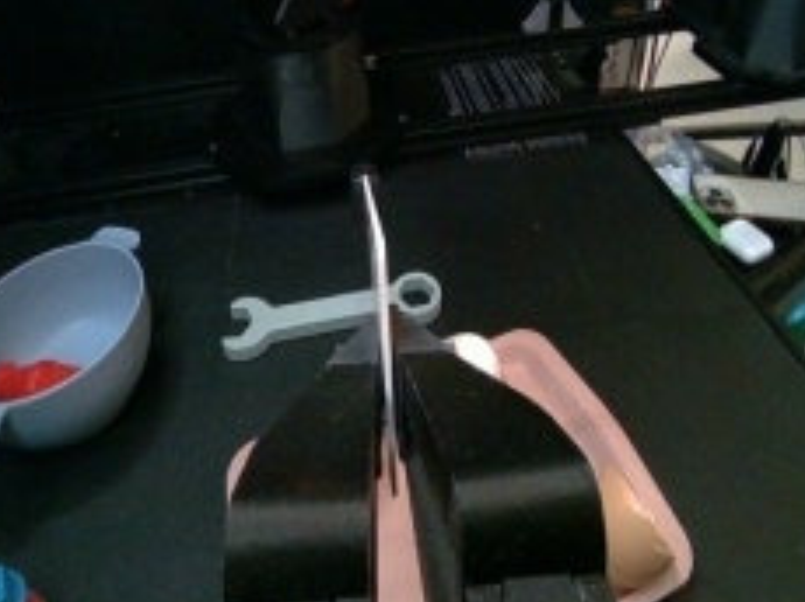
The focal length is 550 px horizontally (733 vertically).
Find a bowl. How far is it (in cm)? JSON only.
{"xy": [85, 306], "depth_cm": 42.7}
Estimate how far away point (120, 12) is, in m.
0.705
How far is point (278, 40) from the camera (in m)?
0.531
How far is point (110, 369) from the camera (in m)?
0.351
